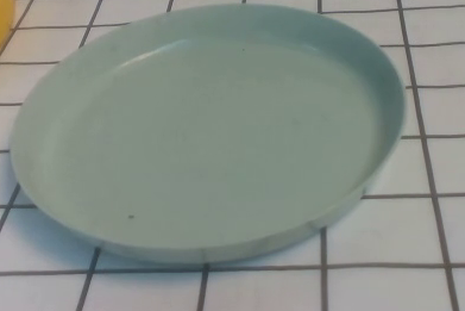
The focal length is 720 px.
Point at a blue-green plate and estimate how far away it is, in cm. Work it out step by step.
Location: (207, 113)
Opposite edges: (12, 134), (400, 134)
Span in the image = 400 - 12 = 388 px
True span ≈ 18.5 cm
Distance from the camera = focal length * true span / span in the image = 720 * 18.5 / 388 = 34.3 cm
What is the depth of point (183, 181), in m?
0.338
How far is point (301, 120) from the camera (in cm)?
36.2
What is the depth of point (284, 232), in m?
0.292
